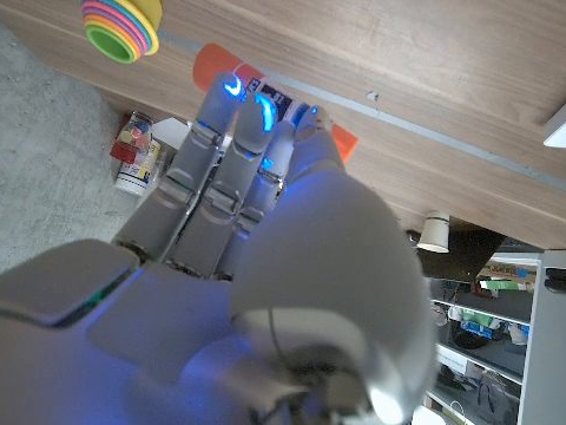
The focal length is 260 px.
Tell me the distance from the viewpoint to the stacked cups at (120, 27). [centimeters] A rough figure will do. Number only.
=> 28
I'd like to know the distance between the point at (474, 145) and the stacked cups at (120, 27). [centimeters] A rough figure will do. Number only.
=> 49
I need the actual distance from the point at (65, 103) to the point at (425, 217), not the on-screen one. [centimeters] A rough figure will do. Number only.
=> 112
